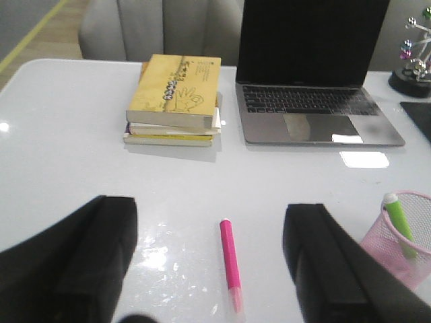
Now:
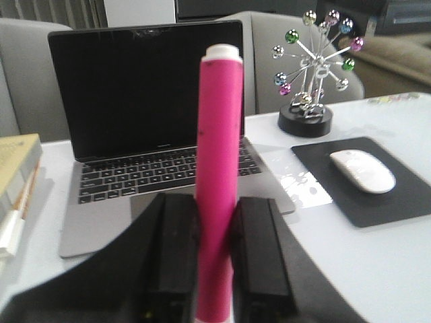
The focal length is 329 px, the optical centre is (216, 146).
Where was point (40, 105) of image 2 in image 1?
[184, 33]
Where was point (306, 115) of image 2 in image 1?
[417, 79]
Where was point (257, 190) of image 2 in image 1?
[375, 127]
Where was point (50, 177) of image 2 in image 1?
[219, 90]
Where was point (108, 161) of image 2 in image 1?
[259, 86]
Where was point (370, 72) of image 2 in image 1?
out of view
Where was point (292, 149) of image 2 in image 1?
[400, 103]
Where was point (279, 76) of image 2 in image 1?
[406, 43]
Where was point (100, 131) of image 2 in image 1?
[258, 63]
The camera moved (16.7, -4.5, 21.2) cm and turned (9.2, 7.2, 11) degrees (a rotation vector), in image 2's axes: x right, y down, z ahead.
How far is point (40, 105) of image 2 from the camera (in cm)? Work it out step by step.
Match in image 1: (184, 33)
Lens distortion: small
Corrected for the turn = (184, 33) rotated by (-9.2, -7.2, -11) degrees = (128, 99)
Shift in x = 128 - 40 = 88 px
Pixels from centre = 128 - 216 = -88 px
Depth = (focal length * move right - pixels from centre * move ahead) / shift = (329 * 16.7 - (-88) * 21.2) / 88 = (5494.3 - (-1865.6)) / 88 = 7359.9 / 88 = 83.6 cm
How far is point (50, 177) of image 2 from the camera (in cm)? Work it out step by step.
Match in image 1: (219, 90)
Lens distortion: small
Corrected for the turn = (219, 90) rotated by (-9.2, -7.2, -11) degrees = (172, 147)
Shift in x = 172 - 50 = 122 px
Pixels from centre = 172 - 216 = -44 px
Depth = (focal length * move right - pixels from centre * move ahead) / shift = (329 * 16.7 - (-44) * 21.2) / 122 = (5494.3 - (-932.8)) / 122 = 6427.1 / 122 = 52.7 cm
